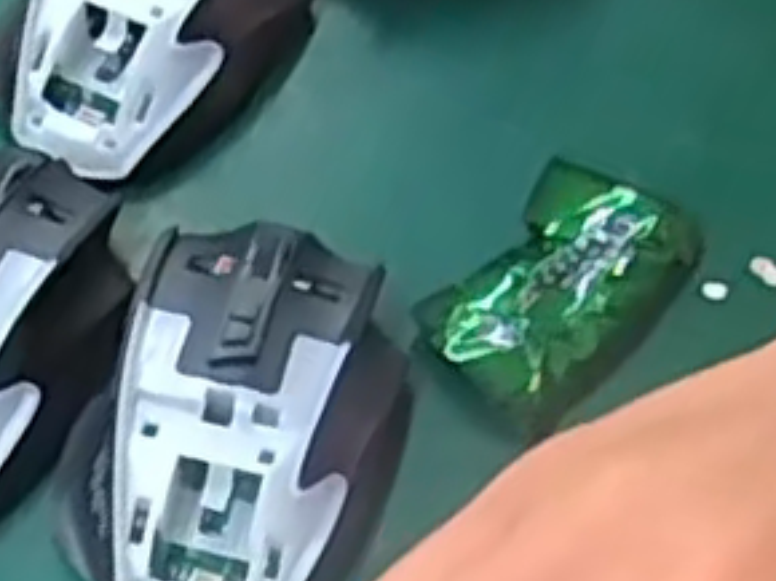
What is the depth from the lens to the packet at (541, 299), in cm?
41.2
